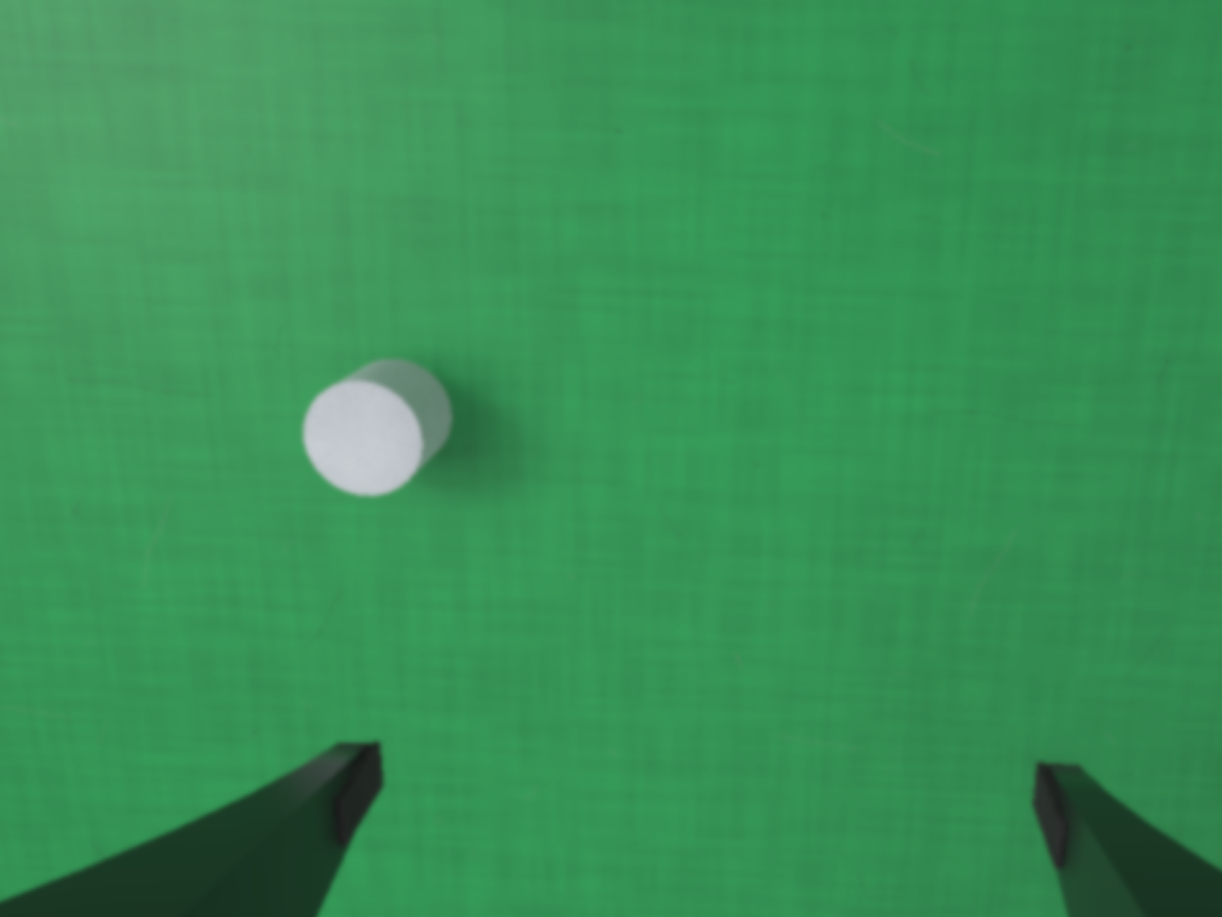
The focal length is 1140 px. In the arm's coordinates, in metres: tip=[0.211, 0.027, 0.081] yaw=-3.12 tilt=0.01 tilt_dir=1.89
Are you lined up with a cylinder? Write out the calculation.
Cylinder: pixel (378, 427)
Going straight down, the gripper lands at: (742, 484)
Error right in the image ≈ -0.080 m
Error up in the image ≈ 0.019 m
Image right, in the arm's axes = (cos(yaw), sin(yaw)) = (cos(-3.12), sin(-3.12)) = (-1.000, -0.022)
Image up, in the arm's axes = (-sin(yaw), cos(yaw)) = (0.022, -1.000)
Move = error right × image right + error up × image up = -0.080 × (-1.000, -0.022) + 0.019 × (0.022, -1.000) = (0.080, -0.017) m
Goal = tip + move = (0.211, 0.027) + (0.080, -0.017) = (0.291, 0.010) m
Distance to move = √(0.080² + (-0.017)²) = 0.082 m
Lined up (within 0.02 m)? 0.082 ≥ 0.02, so no
